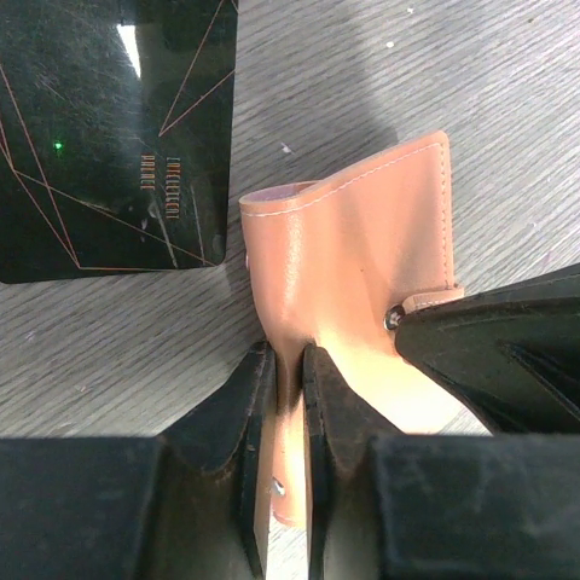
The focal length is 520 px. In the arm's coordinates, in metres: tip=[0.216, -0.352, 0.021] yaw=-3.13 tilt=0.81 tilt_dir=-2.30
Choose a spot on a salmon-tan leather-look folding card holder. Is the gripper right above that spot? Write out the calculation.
Salmon-tan leather-look folding card holder: pixel (346, 232)
Spot straight below the gripper: (267, 345)
Error right in the picture ≈ 0.012 m
Error up in the picture ≈ 0.036 m
Picture right, in the arm's axes = (cos(yaw), sin(yaw)) = (cos(-3.13), sin(-3.13)) = (-1.000, -0.012)
Picture up, in the arm's axes = (-sin(yaw), cos(yaw)) = (0.012, -1.000)
Move = error right · picture right + error up · picture up = 0.012 · (-1.000, -0.012) + 0.036 · (0.012, -1.000) = (-0.012, -0.036) m
New position = tip + move = (0.216, -0.352) + (-0.012, -0.036) = (0.204, -0.388) m
Distance to move = √((-0.012)² + (-0.036)²) = 0.038 m
Lined up (within 0.02 m)? 0.038 ≥ 0.02, so no
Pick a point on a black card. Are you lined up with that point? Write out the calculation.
Black card: pixel (108, 71)
Spot straight below the gripper: (267, 345)
Error right in the picture ≈ -0.040 m
Error up in the picture ≈ 0.073 m
Picture right, in the arm's axes = (cos(yaw), sin(yaw)) = (cos(-3.13), sin(-3.13)) = (-1.000, -0.012)
Picture up, in the arm's axes = (-sin(yaw), cos(yaw)) = (0.012, -1.000)
Move = error right · picture right + error up · picture up = -0.040 · (-1.000, -0.012) + 0.073 · (0.012, -1.000) = (0.041, -0.073) m
New position = tip + move = (0.216, -0.352) + (0.041, -0.073) = (0.257, -0.425) m
Distance to move = √(0.041² + (-0.073)²) = 0.084 m
Lined up (within 0.02 m)? 0.084 ≥ 0.02, so no
